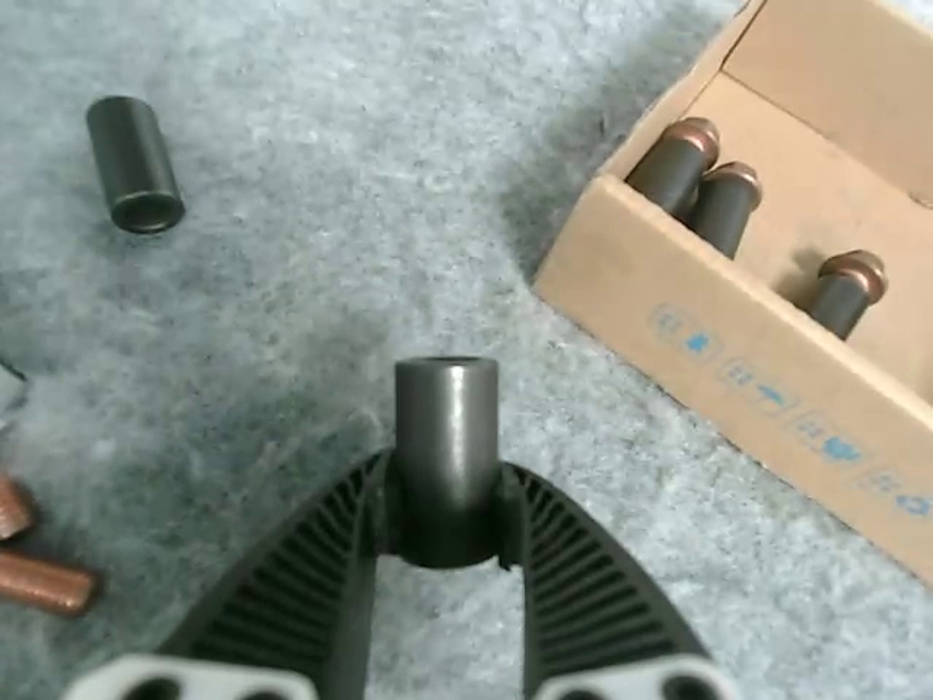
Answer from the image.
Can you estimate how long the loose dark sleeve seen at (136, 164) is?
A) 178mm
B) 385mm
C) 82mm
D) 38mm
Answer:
D)
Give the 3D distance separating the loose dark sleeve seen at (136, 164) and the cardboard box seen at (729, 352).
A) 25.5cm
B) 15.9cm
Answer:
B)
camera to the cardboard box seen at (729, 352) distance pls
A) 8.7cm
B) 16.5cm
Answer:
B)
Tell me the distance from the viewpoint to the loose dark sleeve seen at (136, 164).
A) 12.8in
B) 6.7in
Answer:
B)
